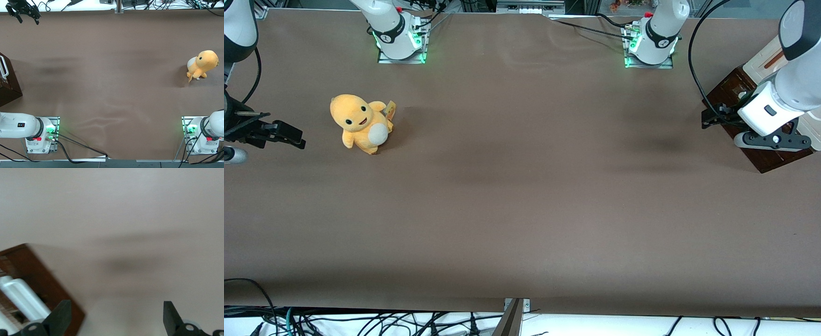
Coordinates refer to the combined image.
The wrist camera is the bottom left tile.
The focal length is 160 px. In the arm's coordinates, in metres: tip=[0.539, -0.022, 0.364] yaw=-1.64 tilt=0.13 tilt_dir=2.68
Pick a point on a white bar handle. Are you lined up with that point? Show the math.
White bar handle: pixel (23, 298)
Where the gripper would land: (129, 228)
Offset right in the image ≈ -0.279 m
Offset up in the image ≈ -0.157 m
Image right, in the arm's axes = (cos(yaw), sin(yaw)) = (cos(-1.64), sin(-1.64)) = (-0.069, -0.998)
Image up, in the arm's axes = (-sin(yaw), cos(yaw)) = (0.998, -0.069)
Move = offset right · image right + offset up · image up = -0.279 · (-0.069, -0.998) + (-0.157) · (0.998, -0.069) = (-0.137, 0.289) m
New position = tip + move = (0.539, -0.022) + (-0.137, 0.289) = (0.402, 0.267) m
Length of the move = √((-0.137)² + 0.289²) = 0.320 m
Lined up (within 0.02 m)? 0.320 ≥ 0.02, so no
